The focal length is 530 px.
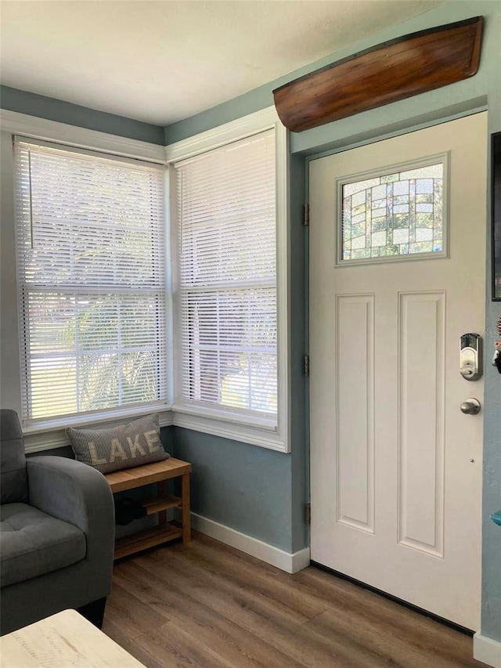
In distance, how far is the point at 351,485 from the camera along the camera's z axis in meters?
2.51

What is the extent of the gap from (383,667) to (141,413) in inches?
71.9

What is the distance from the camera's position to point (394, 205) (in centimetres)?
231

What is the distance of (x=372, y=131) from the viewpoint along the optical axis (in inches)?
89.3

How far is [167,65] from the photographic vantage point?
240 cm

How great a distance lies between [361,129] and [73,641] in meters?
2.11

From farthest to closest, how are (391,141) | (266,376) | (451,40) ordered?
(266,376) > (391,141) > (451,40)

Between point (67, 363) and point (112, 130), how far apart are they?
4.40 ft

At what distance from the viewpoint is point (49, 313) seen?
2801mm

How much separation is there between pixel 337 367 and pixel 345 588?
103 centimetres

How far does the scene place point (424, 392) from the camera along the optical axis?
2.22m

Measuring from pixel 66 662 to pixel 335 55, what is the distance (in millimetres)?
2386

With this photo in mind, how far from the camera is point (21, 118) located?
2.65m

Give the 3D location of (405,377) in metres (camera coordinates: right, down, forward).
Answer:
(0.67, 0.19, 2.29)

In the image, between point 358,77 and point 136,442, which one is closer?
point 358,77

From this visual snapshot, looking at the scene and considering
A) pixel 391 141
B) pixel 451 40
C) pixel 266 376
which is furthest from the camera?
pixel 266 376

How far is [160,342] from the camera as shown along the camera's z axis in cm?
328

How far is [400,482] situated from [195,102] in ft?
7.17

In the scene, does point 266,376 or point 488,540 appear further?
point 266,376

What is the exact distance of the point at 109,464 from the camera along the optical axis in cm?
280

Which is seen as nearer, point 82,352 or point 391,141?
point 391,141

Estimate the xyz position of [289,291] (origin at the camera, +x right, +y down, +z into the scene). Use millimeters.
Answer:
(190, -207, 2602)

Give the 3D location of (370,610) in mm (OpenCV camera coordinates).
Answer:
(520, 1196, 2299)
